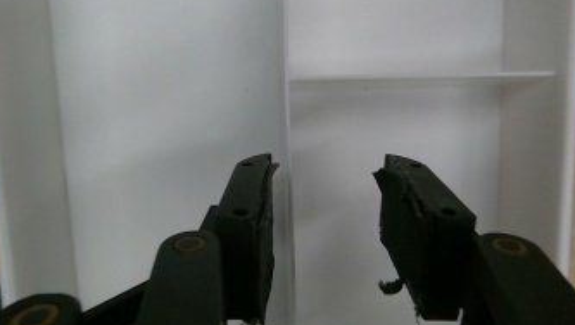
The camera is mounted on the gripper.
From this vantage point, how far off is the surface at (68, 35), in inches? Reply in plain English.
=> 4.8in or so.
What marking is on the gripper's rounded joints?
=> They are marked with thin, brassy rings.
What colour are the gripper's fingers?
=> Black
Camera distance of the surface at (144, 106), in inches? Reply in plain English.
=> Estimated at 4.9in.
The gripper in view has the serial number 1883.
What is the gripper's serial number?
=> The gripper's serial number is 1883.
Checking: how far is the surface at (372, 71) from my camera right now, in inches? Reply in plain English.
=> That's 4.9in.
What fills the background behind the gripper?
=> A tray with dividers
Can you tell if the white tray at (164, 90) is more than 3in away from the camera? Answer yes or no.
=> yes
